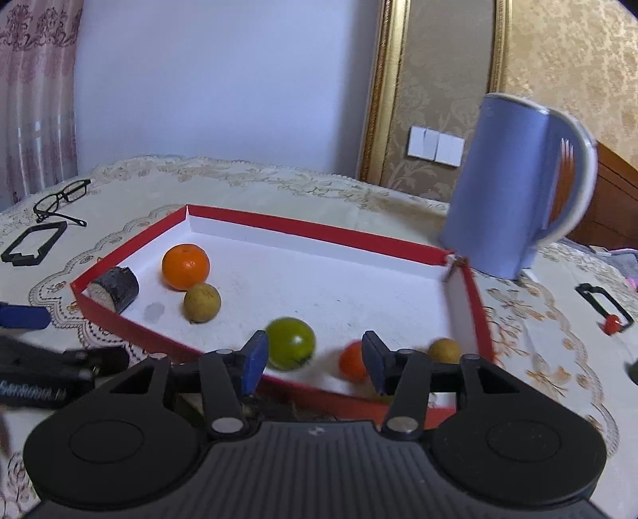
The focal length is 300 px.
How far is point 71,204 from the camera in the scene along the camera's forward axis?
1.304 feet

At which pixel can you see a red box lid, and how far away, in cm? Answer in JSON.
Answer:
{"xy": [319, 229], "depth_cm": 31.0}

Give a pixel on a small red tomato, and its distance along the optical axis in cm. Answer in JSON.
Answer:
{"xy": [352, 361], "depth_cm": 18.1}

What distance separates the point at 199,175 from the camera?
0.548 m

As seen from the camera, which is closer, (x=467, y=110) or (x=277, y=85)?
(x=467, y=110)

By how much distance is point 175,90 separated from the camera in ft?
2.691

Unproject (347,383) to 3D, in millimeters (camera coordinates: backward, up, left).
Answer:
(-185, -76, -20)

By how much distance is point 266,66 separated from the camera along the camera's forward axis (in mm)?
781

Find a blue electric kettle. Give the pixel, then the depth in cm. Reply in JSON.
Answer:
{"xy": [514, 183], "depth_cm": 28.7}

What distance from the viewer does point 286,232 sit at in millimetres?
316

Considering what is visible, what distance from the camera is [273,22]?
701 millimetres

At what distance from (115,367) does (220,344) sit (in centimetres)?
7.8

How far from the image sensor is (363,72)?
769 mm

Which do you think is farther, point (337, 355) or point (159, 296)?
point (159, 296)

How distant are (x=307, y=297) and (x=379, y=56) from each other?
75.8 centimetres

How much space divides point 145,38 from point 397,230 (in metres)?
1.117

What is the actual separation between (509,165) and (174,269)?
0.370 m

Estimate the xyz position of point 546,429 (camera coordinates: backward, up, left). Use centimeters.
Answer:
(-4.3, -3.6, -5.1)

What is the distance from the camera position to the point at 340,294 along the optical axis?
26.6 centimetres

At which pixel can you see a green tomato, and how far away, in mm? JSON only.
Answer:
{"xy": [290, 342], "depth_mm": 178}

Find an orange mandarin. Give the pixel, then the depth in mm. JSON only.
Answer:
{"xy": [185, 266], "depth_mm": 229}

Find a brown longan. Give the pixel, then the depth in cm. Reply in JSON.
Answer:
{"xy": [202, 303], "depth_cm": 20.4}

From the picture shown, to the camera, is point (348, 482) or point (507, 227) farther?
point (507, 227)
